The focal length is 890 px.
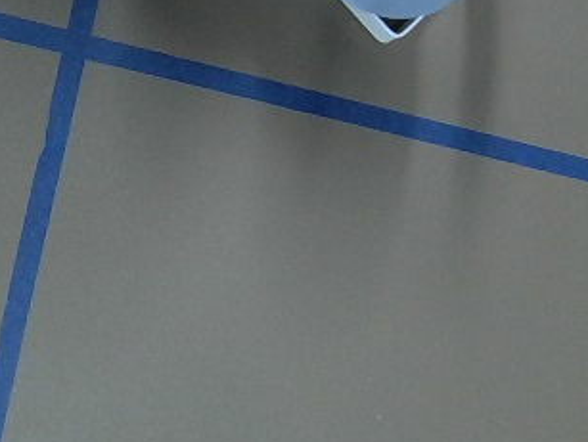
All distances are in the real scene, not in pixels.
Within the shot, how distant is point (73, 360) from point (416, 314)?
151 mm

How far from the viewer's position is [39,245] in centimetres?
35.4

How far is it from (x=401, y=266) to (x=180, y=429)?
119 mm

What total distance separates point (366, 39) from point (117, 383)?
181 mm

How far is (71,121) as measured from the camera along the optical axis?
1.165 feet

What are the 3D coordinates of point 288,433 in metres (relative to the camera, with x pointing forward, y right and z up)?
(0.387, -0.003, -0.092)

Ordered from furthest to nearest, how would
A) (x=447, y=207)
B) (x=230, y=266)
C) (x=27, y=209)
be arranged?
1. (x=447, y=207)
2. (x=230, y=266)
3. (x=27, y=209)

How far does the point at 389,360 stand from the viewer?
398 mm

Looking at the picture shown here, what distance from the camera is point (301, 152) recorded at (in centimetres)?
38.3

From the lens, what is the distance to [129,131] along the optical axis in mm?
362

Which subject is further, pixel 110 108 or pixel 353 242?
pixel 353 242

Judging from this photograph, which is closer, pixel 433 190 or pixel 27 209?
pixel 27 209

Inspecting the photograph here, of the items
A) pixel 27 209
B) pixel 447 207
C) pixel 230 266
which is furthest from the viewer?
pixel 447 207

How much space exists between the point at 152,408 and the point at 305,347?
71mm

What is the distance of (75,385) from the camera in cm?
36.0

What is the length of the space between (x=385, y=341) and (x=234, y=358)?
2.67 inches

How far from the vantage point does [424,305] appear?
401mm

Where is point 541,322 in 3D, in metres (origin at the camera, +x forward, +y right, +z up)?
(0.417, 0.110, -0.046)

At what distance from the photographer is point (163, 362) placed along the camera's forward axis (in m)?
0.370

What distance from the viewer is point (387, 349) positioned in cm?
39.7

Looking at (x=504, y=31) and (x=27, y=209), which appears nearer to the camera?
(x=27, y=209)

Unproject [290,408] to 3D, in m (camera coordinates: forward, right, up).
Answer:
(0.386, -0.002, -0.081)
